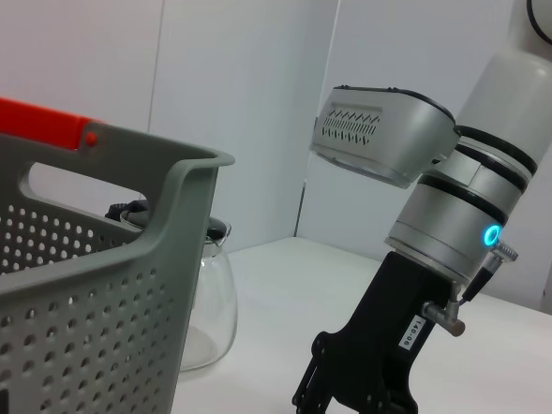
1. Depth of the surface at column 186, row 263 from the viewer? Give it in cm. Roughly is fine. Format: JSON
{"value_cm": 30}
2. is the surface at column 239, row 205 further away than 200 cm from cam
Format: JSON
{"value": false}
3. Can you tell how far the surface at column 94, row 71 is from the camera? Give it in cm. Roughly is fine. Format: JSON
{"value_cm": 54}
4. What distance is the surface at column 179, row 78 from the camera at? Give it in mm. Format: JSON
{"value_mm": 644}
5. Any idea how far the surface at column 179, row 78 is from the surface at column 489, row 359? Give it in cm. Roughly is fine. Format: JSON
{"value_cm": 46}
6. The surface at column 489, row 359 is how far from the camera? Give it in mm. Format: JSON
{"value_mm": 615}
